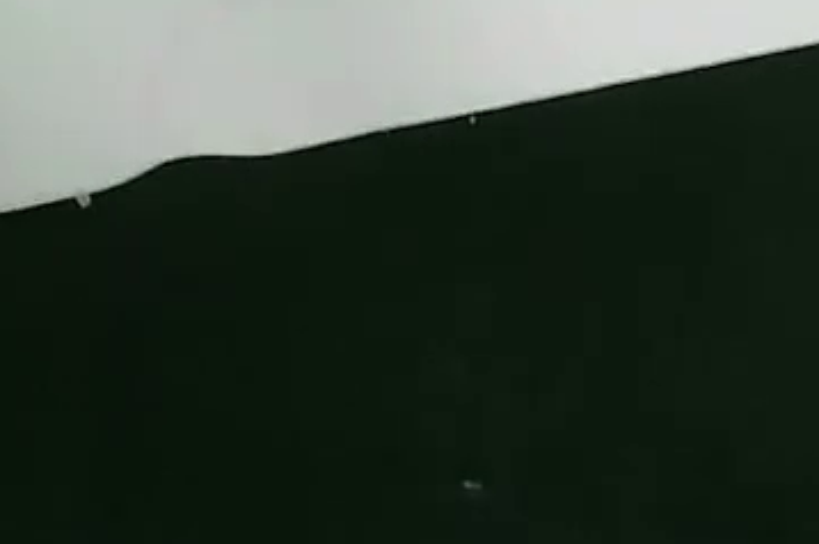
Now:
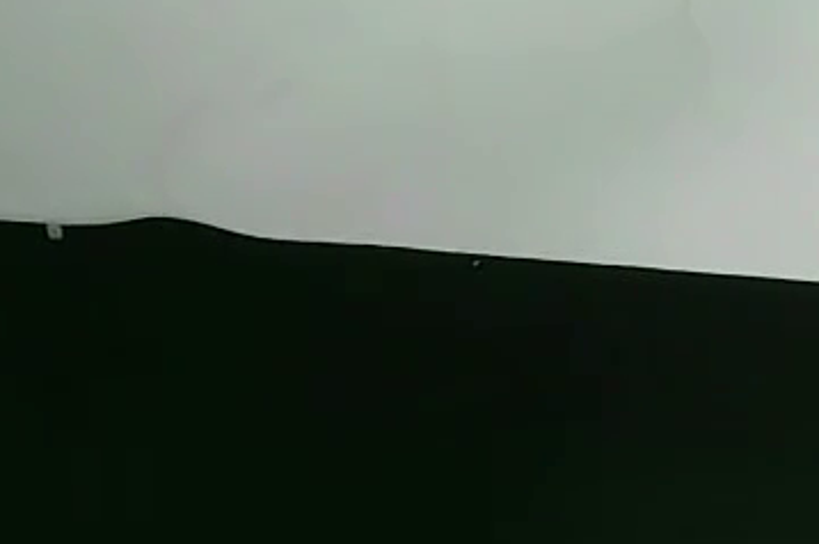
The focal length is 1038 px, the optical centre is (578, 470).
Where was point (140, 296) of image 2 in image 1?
[178, 233]
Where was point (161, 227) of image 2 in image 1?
[181, 169]
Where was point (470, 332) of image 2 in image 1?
[481, 186]
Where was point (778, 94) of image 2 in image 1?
out of view
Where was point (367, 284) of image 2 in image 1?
[376, 169]
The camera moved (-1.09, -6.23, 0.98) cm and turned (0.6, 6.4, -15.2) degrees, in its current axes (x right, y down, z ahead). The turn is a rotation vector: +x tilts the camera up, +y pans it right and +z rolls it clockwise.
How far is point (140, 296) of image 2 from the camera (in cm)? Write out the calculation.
In image 1: (178, 233)
Lens distortion: small
Corrected for the turn = (178, 233) rotated by (-0.6, -6.4, 15.2) degrees = (121, 117)
Parallax in y = 117 - 296 = -179 px
Pixels from centre = 117 - 470 = -353 px
Depth = (focal length · move down - pixels from centre · move ahead) / parallax = (1038 · (-6.23) - (-353) · 0.98) / (-179) = (-6466.74 - (-345.94)) / (-179) = -6120.8 / (-179) = 34.2 cm
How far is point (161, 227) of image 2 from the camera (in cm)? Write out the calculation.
In image 1: (181, 169)
Lens distortion: small
Corrected for the turn = (181, 169) rotated by (-0.6, -6.4, 15.2) degrees = (142, 54)
Parallax in y = 54 - 227 = -173 px
Pixels from centre = 54 - 470 = -416 px
Depth = (focal length · move down - pixels from centre · move ahead) / parallax = (1038 · (-6.23) - (-416) · 0.98) / (-173) = (-6466.74 - (-407.68)) / (-173) = -6059.06 / (-173) = 35.0 cm
